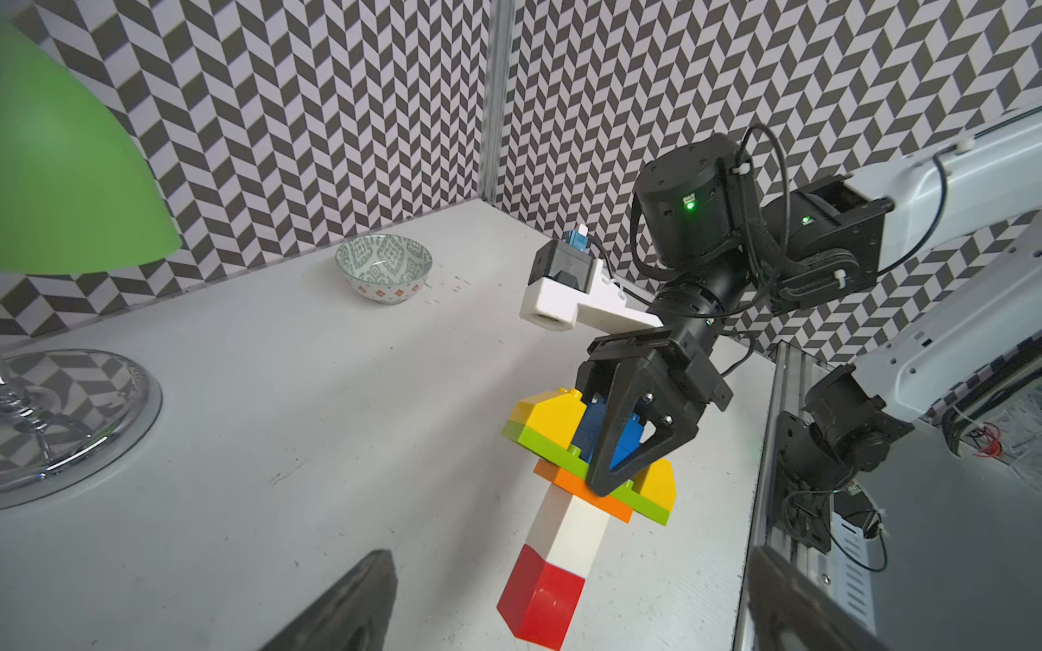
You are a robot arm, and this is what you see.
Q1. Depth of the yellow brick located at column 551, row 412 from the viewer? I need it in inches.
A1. The camera is 8.6in from the yellow brick located at column 551, row 412.

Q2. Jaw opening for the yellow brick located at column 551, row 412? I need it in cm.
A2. Probably around 3.4cm.

